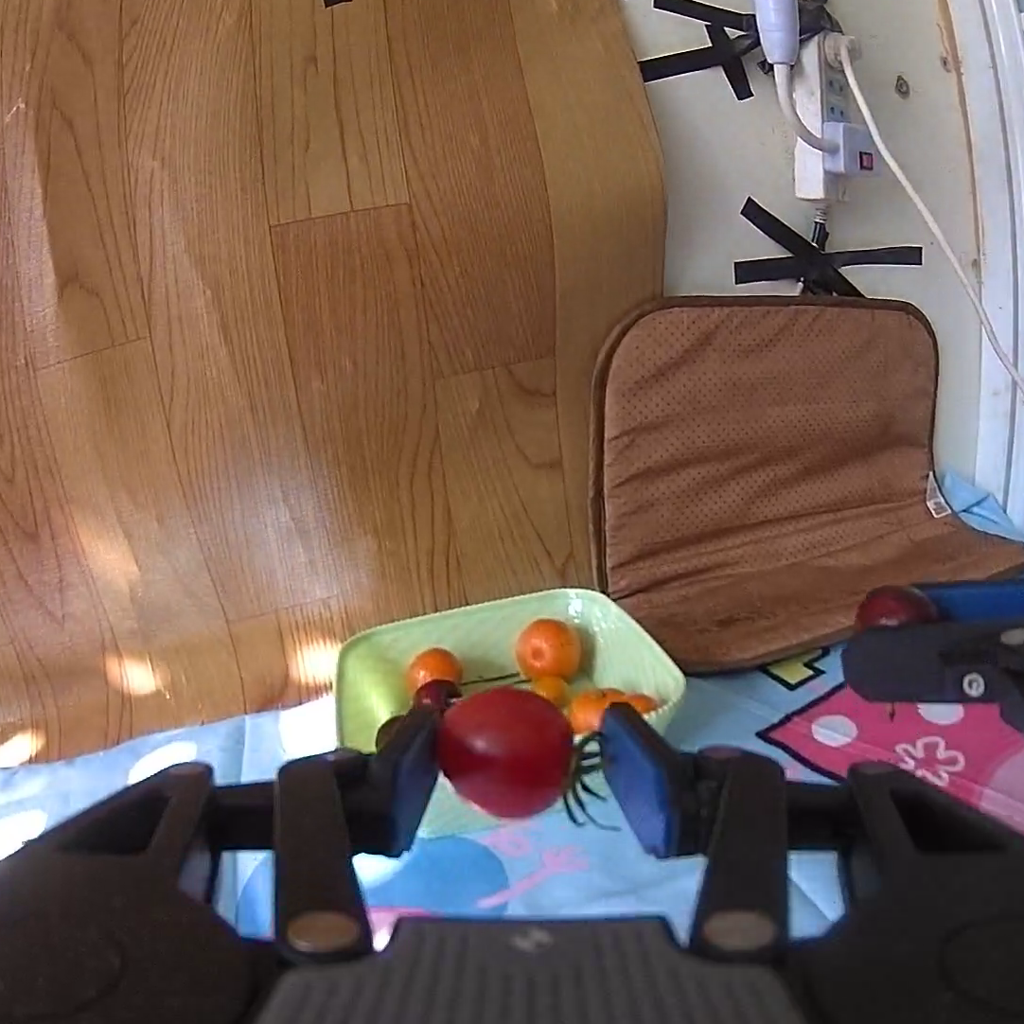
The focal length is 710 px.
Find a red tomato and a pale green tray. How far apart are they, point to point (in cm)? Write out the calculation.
Red tomato: at (501, 745), depth ≈ 13.8 cm
Pale green tray: at (621, 656), depth ≈ 41.9 cm
Difference in the image plane ≈ 6.4 cm
Depth difference = 41.9 - 13.8 = 28.1 cm
Total distance = √(difference in the image plane² + depth difference²) = √(6.4² + 28.1²) = 28.8 cm
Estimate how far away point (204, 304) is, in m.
0.390
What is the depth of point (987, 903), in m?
0.055
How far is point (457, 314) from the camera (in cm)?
43.9
